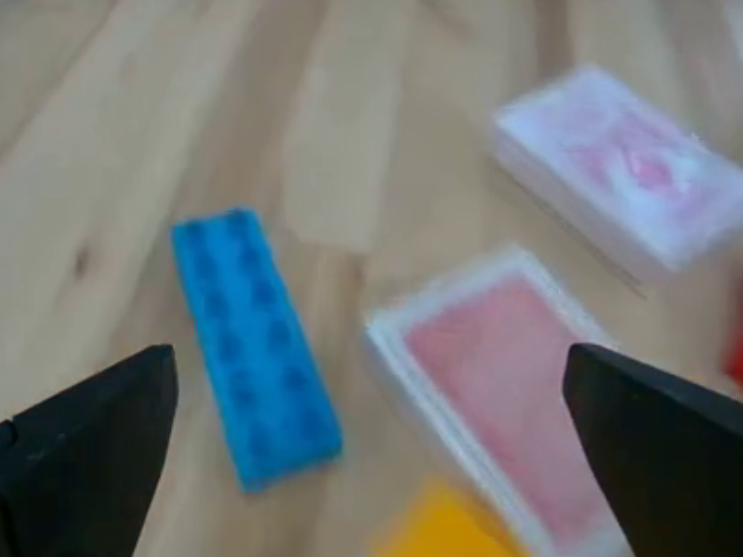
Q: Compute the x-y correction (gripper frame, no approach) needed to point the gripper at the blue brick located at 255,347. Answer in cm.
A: It's 3.3 cm left and 3.3 cm down in the gripper's frame.
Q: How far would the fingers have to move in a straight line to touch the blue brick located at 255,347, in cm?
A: Roughly 8.6 cm.
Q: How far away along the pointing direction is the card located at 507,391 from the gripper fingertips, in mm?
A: I'd say 64 mm.
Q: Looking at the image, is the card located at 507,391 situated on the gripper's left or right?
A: For the card located at 507,391, it's right.
